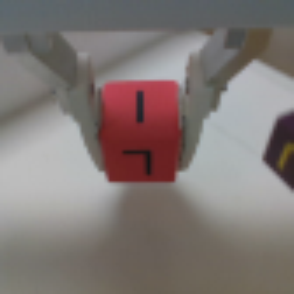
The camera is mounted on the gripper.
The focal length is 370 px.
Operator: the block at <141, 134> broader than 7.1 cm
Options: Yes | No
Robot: No
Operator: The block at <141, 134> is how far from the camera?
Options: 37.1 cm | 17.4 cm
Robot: 17.4 cm
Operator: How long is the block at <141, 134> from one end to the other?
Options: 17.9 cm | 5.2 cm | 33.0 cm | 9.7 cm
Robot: 5.2 cm
